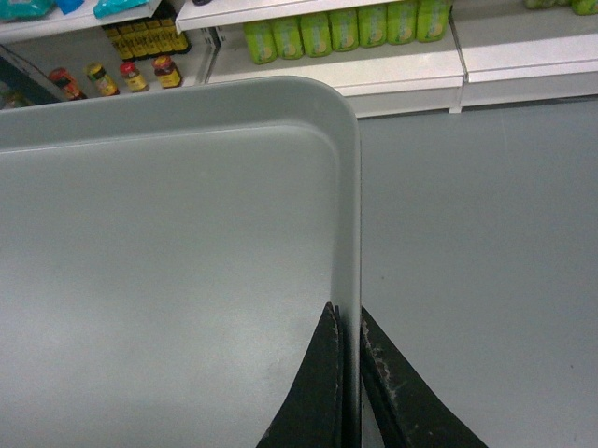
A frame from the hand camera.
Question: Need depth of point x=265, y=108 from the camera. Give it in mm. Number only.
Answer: 137

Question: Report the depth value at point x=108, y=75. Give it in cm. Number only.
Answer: 139.2

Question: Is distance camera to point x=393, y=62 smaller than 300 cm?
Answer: Yes.

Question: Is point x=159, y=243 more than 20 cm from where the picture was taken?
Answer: No.

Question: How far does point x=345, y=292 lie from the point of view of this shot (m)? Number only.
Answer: 0.087

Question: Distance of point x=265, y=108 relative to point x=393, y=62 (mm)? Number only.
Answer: 1277

